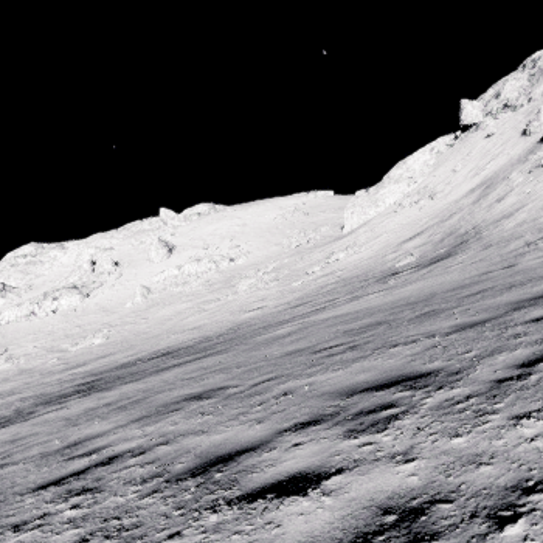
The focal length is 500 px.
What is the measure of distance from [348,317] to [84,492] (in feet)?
35.2

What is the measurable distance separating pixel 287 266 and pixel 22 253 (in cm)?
4473

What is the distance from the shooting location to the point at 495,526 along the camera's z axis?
87.0 inches

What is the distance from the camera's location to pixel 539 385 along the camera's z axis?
3615 millimetres

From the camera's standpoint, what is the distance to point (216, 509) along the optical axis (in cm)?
345

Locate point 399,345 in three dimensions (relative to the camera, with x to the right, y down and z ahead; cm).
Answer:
(180, 98, 704)

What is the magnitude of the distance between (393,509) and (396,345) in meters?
4.61

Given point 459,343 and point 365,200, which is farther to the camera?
point 365,200

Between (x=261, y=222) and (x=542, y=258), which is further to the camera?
(x=261, y=222)

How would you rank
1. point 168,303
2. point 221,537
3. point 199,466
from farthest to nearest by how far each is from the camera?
point 168,303
point 199,466
point 221,537

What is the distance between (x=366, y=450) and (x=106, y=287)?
5620cm

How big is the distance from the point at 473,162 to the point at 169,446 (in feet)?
137

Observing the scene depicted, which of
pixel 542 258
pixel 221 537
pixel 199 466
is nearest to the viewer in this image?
pixel 221 537

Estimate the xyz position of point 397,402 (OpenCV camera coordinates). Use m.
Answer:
(1.08, 1.07, 4.35)

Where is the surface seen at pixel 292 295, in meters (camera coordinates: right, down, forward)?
(1.53, 1.40, 34.16)

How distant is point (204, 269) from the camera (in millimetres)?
52747

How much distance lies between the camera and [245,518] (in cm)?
316

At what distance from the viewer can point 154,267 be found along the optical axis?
5820cm

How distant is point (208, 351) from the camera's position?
64.0ft

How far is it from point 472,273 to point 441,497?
14.8 meters

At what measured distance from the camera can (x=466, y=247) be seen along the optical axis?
2412 cm

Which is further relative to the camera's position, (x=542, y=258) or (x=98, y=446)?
(x=542, y=258)

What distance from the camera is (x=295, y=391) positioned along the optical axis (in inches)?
239
